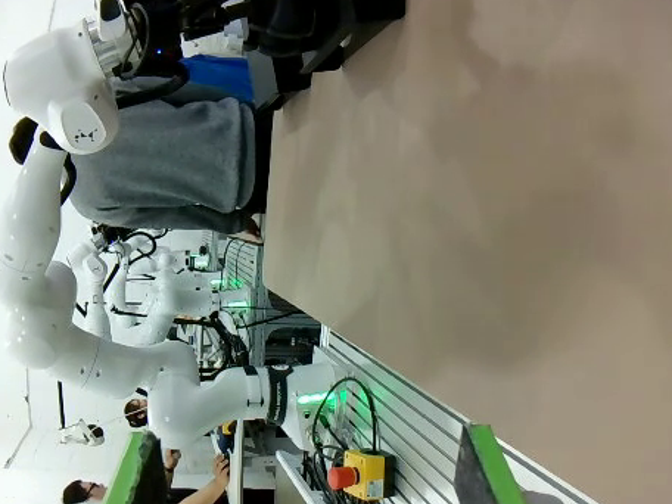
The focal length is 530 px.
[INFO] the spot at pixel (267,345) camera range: 215.6 centimetres
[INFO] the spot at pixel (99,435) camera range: 408.4 centimetres
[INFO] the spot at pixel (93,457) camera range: 381.8 centimetres
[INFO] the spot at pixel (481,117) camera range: 43.6 centimetres
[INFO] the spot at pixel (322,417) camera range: 104.0 centimetres
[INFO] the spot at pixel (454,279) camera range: 46.7 centimetres
